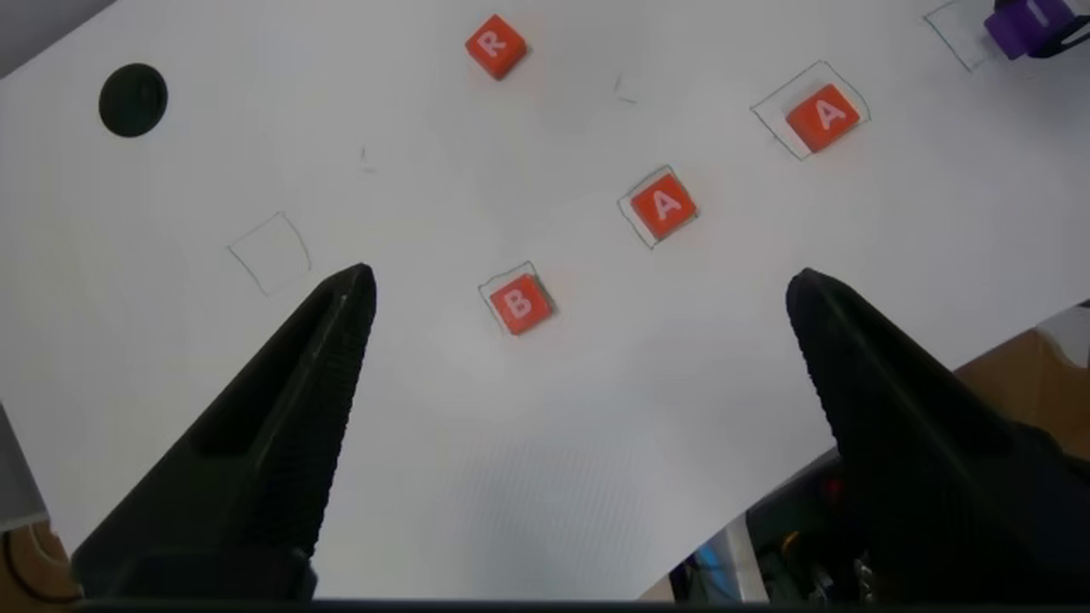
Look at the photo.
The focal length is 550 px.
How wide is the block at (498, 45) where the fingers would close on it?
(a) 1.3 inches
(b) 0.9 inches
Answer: (a)
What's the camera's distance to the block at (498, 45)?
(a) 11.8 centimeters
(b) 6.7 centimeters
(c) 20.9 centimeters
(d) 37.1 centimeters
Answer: (d)
